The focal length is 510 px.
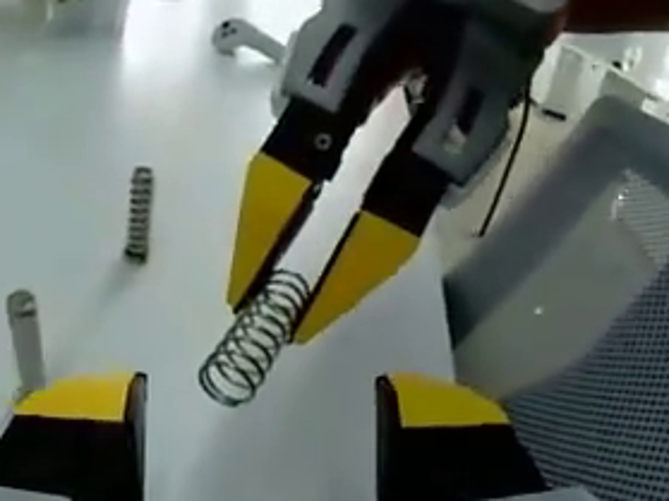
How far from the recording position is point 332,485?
0.646ft

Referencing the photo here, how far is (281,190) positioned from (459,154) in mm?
58

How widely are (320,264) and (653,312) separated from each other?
0.669 feet

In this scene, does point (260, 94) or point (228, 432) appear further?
point (260, 94)

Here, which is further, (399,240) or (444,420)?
(399,240)

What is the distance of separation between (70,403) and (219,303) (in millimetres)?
186

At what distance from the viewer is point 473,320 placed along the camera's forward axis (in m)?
0.343

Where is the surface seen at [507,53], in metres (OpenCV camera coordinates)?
(0.063, -0.066, 0.163)

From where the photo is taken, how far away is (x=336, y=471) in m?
0.204

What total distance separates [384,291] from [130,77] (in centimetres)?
41.6

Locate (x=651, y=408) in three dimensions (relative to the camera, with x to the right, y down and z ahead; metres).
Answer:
(0.139, 0.077, 0.185)

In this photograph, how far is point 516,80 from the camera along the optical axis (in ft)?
0.533

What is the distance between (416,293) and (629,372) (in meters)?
0.150

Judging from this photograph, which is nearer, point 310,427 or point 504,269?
point 310,427

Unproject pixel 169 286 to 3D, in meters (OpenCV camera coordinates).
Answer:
(-0.091, 0.022, 0.273)

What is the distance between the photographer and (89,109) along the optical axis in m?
0.439

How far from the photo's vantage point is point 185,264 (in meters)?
0.293

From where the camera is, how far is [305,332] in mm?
156

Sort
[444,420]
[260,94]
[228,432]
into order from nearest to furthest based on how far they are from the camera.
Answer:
[444,420], [228,432], [260,94]

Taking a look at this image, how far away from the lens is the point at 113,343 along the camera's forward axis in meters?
0.227

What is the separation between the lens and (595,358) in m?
0.236

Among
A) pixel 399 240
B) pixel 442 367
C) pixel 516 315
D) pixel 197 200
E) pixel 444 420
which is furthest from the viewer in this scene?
pixel 197 200

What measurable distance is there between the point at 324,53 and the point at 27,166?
0.282 meters
